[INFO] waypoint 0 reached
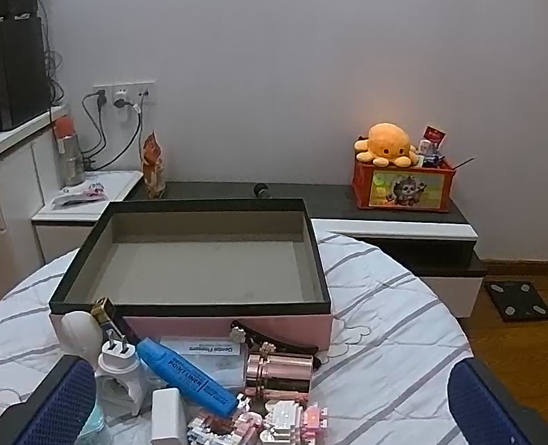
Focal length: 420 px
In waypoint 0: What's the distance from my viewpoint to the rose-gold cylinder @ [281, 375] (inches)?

13.2

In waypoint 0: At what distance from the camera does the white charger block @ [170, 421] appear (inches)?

11.4

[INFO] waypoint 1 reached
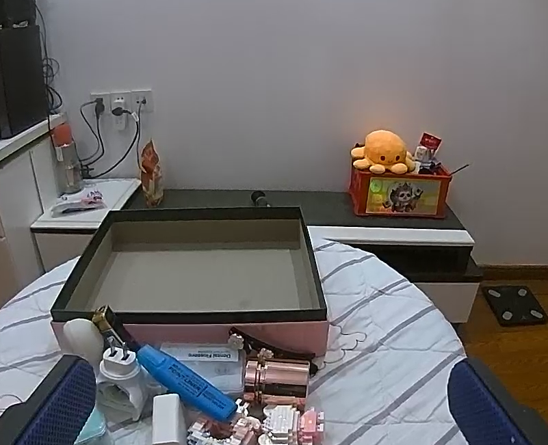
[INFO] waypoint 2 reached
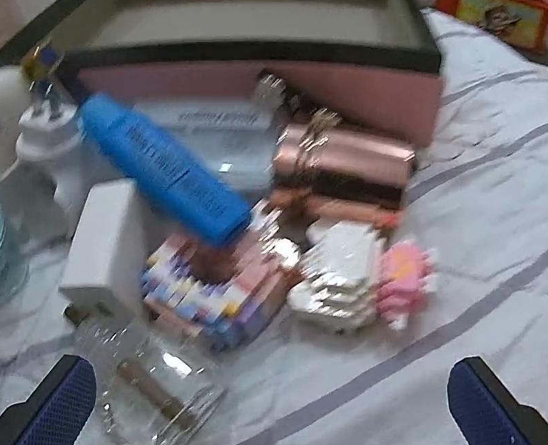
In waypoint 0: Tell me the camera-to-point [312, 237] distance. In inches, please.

19.9

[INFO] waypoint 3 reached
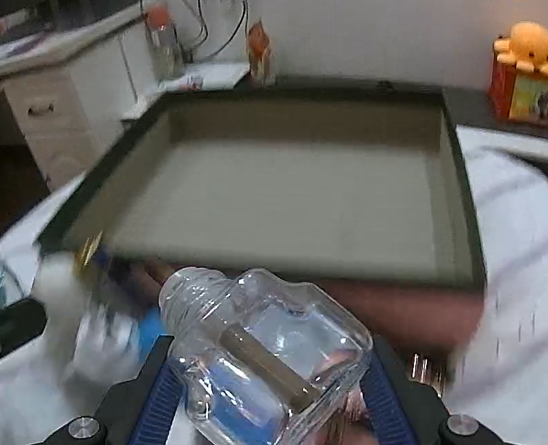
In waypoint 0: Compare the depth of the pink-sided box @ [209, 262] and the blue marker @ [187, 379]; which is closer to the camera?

blue marker

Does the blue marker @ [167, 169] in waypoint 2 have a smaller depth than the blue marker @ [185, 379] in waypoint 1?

yep

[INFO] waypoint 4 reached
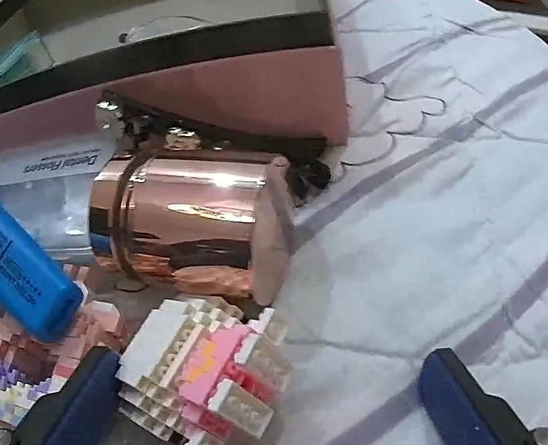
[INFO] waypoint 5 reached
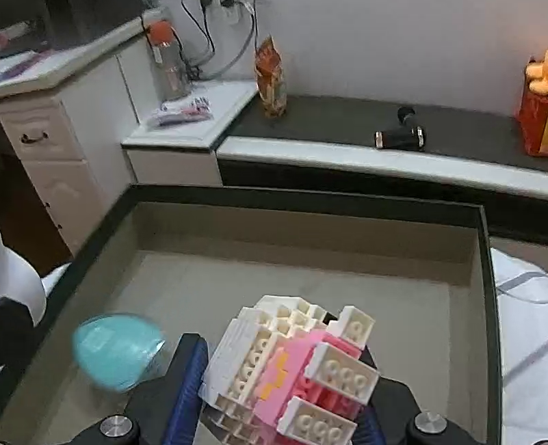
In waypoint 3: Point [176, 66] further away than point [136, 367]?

yep

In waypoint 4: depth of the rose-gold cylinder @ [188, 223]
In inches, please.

4.4

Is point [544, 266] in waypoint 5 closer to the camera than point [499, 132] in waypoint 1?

yep

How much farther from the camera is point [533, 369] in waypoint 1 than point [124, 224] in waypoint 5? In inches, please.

36.0

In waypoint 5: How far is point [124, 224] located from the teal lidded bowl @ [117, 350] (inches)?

4.9

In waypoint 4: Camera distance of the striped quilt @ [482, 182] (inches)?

5.8

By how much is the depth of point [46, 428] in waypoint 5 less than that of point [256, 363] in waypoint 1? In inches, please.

4.7

